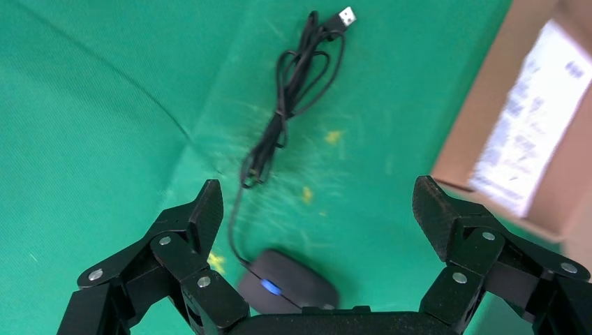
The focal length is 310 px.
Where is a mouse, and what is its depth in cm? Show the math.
Pixel: (287, 283)
Edge pixels: (240, 281), (327, 281)
Size in pixels = 327 - 240 = 87 px
Actual size ≈ 8.8 cm
Distance from the camera = focal length * actual size / size in pixels = 310 * 8.8 / 87 = 31.4 cm
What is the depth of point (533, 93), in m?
0.352
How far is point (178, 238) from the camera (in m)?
0.100
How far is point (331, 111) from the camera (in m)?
0.277
